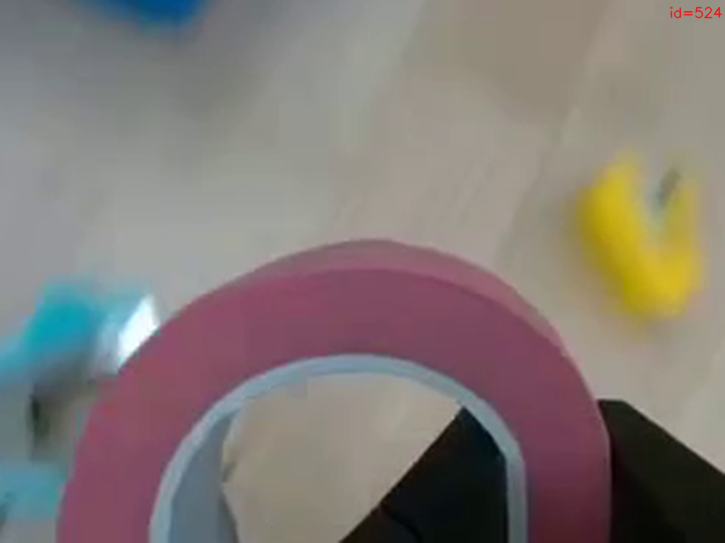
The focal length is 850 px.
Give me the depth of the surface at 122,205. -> 203 mm
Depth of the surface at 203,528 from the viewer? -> 104 mm
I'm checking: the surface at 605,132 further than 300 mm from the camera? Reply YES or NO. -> NO
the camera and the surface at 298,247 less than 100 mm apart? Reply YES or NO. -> NO
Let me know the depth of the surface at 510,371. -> 90 mm
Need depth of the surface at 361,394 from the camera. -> 201 mm
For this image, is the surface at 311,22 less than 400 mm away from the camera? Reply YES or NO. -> YES
